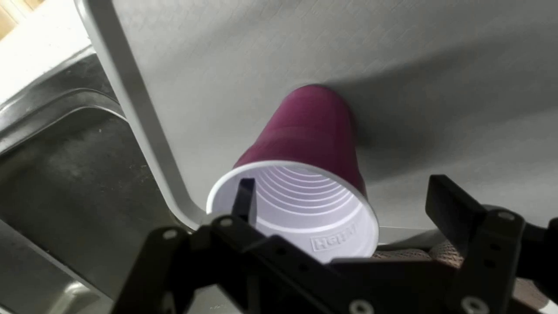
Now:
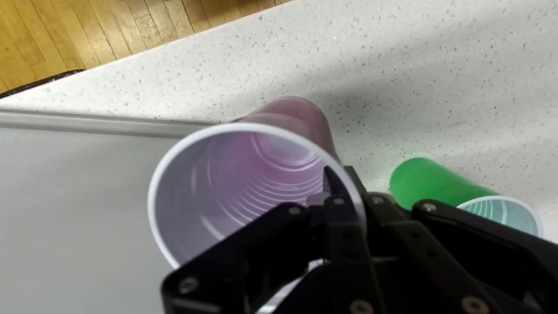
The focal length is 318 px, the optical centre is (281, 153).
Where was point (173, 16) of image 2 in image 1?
out of view
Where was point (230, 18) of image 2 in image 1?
out of view
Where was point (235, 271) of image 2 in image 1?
on the gripper
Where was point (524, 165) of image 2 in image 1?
out of view
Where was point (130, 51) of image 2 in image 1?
out of view
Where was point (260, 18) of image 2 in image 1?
out of view
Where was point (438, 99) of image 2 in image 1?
out of view
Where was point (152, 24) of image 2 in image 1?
out of view
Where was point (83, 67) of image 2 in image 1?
out of view
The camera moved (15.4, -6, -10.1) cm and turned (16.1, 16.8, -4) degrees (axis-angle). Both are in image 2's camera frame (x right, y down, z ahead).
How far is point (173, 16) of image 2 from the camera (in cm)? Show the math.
In image 1: out of view, so can't triangulate
Depth by eye ≈ 108.9 cm
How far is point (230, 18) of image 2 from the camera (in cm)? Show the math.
In image 1: out of view, so can't triangulate
Depth by eye ≈ 109.5 cm
